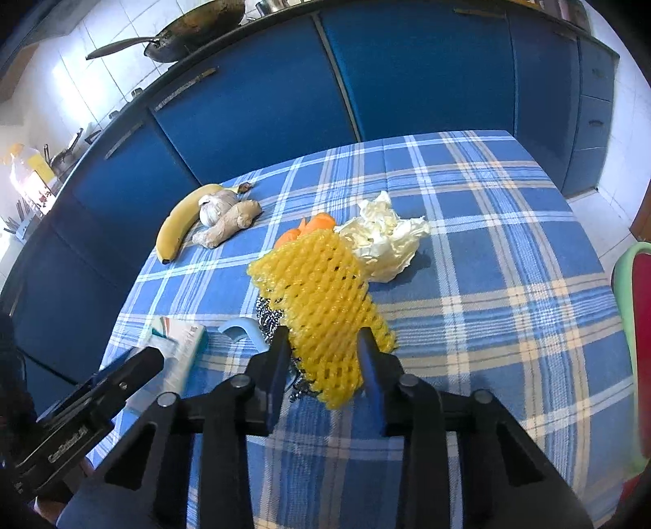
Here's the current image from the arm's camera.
Query: How far into the scene is pixel (275, 102), counting from the camera?
Result: about 16.0 inches
Query: How far into the scene is pixel (135, 142), counting from the camera?
Result: about 15.3 inches
Query: How far into the scene is pixel (307, 138), counting from the camera?
Result: about 18.8 inches
Query: How far into the scene is pixel (392, 60), counting from the camera?
Result: about 13.8 inches
Query: How far into the scene is pixel (537, 266), counting from the camera?
Result: about 5.1 inches
Query: How far into the scene is pixel (287, 252), counting from the camera?
Result: about 5.0 inches
Query: Is distance camera to pixel (388, 109) smaller than 10 inches?
Result: no
Query: Not the pixel distance, the real one: how far is pixel (537, 266) from pixel (287, 252)?
Result: about 6.7 inches
